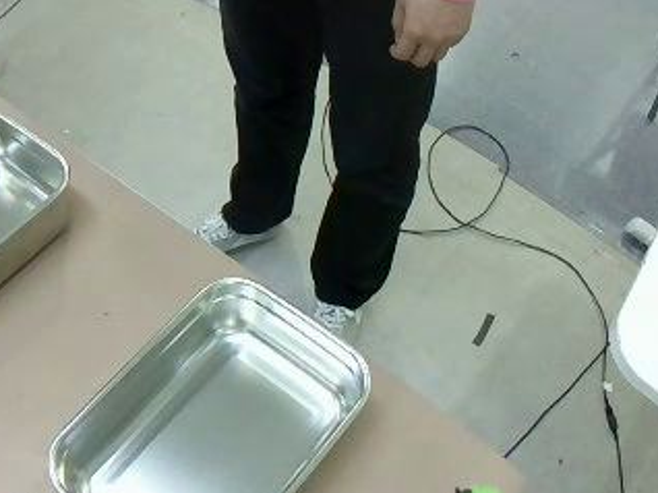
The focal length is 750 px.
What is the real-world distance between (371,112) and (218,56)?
1.082 meters

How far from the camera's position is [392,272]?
165.6 cm

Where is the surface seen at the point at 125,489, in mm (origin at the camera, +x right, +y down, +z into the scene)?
(-127, 155, 444)

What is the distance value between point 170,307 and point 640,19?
2.380 metres

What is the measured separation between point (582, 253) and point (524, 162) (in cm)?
29.3

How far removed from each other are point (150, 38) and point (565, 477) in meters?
1.593

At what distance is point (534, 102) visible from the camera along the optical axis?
2.044 meters

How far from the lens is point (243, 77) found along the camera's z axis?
1256mm

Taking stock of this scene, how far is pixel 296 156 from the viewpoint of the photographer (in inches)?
57.51

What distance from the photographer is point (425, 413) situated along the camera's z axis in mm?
500

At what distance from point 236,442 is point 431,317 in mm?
1166

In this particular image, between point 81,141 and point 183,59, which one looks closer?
point 81,141

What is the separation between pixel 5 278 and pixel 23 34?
5.874 feet

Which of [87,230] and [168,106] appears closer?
[87,230]

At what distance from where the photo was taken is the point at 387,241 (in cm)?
137.5

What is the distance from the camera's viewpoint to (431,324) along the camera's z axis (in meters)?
1.596

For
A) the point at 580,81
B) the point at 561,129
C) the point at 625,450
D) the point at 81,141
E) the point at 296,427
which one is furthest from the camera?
the point at 580,81

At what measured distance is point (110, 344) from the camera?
0.500 meters

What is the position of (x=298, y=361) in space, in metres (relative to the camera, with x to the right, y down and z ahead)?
(-0.019, 0.076, 0.494)

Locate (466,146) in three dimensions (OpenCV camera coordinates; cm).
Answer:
(36.0, -26.0, 190.8)

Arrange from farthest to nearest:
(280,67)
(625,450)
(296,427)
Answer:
1. (625,450)
2. (280,67)
3. (296,427)

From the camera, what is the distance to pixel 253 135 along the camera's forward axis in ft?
4.565

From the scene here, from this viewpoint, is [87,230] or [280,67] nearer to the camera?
[87,230]
